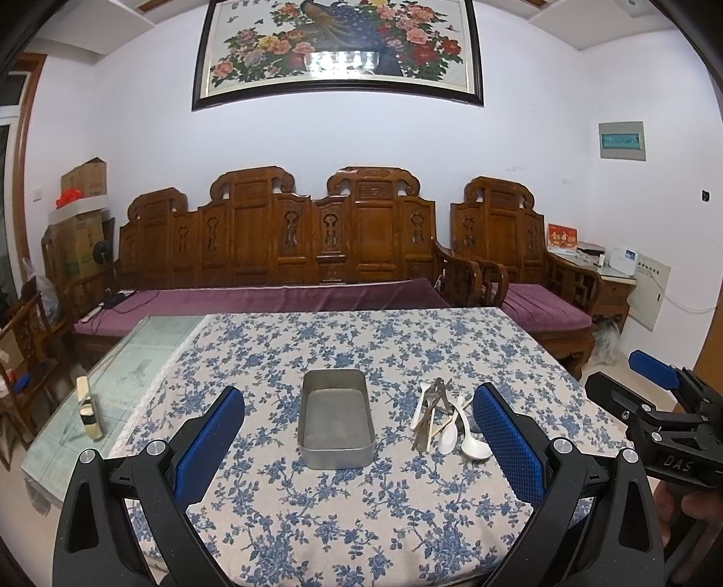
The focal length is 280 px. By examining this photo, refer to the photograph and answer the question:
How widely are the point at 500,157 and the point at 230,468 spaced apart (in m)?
1.95

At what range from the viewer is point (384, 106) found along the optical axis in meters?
1.38

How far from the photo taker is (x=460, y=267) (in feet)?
3.85

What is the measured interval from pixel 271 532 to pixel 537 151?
86.86 inches

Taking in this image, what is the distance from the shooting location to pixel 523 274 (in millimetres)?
1602

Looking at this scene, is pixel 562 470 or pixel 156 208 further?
pixel 156 208

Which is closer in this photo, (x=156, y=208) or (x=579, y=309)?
(x=579, y=309)

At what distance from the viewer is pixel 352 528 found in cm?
28.6

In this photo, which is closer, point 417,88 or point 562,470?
point 562,470

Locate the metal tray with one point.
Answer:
[336,450]

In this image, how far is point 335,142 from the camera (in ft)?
4.72

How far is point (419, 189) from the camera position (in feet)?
4.99

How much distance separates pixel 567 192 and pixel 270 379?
84.61 inches

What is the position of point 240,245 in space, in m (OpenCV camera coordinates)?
(-0.690, -0.280, 1.502)

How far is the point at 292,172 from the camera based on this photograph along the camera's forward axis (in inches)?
58.21

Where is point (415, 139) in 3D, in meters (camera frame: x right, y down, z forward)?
(0.313, -0.902, 1.452)

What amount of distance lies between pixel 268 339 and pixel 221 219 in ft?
3.51

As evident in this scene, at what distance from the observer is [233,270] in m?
1.51
